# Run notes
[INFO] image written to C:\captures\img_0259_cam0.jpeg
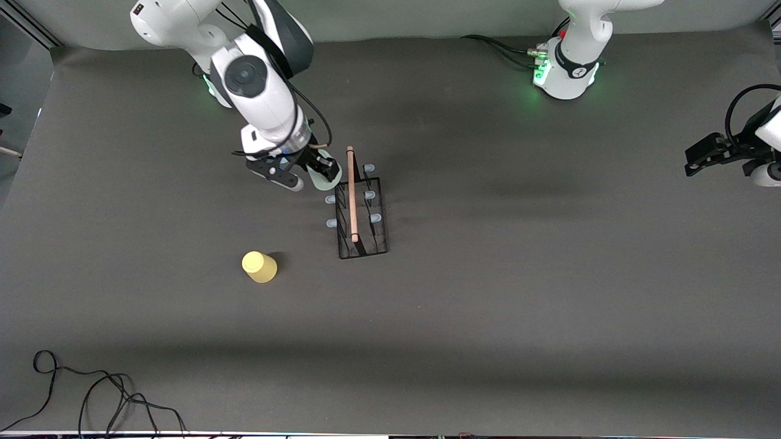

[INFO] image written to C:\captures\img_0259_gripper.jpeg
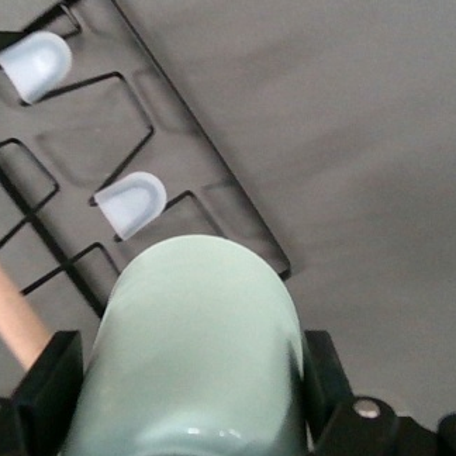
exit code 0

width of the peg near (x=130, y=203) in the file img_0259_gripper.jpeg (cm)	2.5
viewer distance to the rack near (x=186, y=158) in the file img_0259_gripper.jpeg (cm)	36.0
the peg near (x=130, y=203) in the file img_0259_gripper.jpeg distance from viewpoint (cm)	20.8
